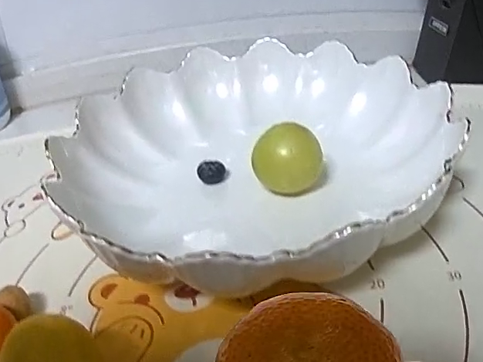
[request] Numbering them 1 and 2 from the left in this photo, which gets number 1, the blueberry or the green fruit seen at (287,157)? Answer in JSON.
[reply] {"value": "the blueberry"}
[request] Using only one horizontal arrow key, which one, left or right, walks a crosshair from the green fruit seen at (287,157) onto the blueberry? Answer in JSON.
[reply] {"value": "left"}
